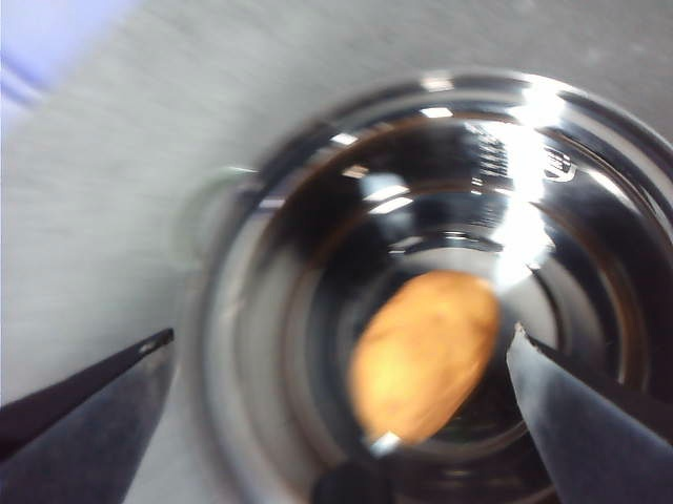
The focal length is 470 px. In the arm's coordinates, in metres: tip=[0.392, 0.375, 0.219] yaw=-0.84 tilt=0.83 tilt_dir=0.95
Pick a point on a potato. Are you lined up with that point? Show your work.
Potato: pixel (425, 355)
Spot straight below the gripper: (390, 393)
Offset right in the picture ~ 0.017 m
Offset up in the picture ~ 0.016 m
Picture right, in the arm's axes = (cos(yaw), sin(yaw)) = (cos(-0.84), sin(-0.84)) = (0.667, -0.745)
Picture up, in the arm's axes = (-sin(yaw), cos(yaw)) = (0.745, 0.667)
Move = offset right * picture right + offset up * picture up = 0.017 * (0.667, -0.745) + 0.016 * (0.745, 0.667) = (0.023, -0.002) m
New position = tip + move = (0.392, 0.375) + (0.023, -0.002) = (0.415, 0.373) m
Distance to move = sqrt(0.023**2 + (-0.002)**2) = 0.023 m
Lined up (within 0.02 m)? 0.023 >= 0.02, so no
